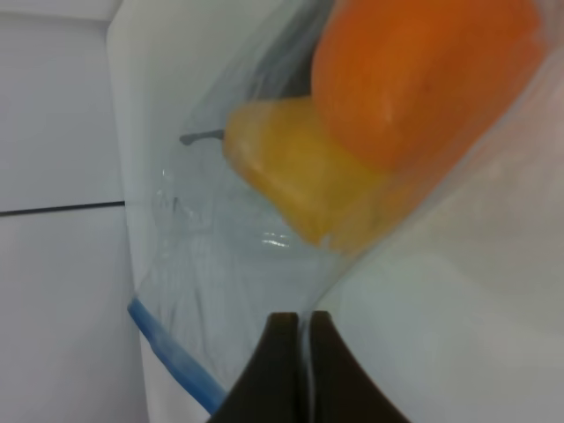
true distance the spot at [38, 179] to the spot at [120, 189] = 4.0 inches
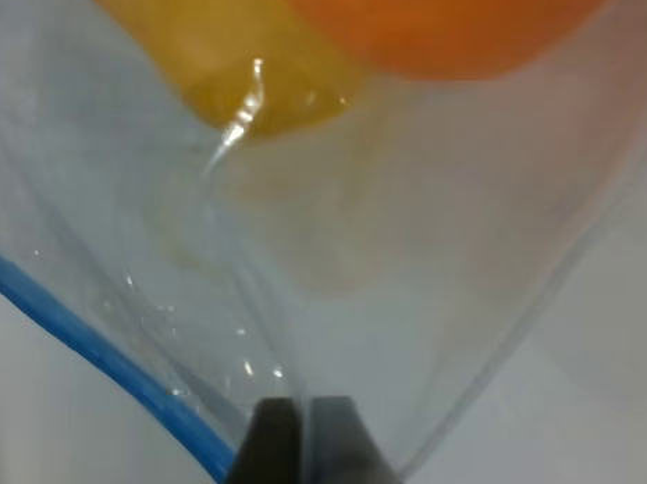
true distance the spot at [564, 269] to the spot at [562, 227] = 0.4 inches
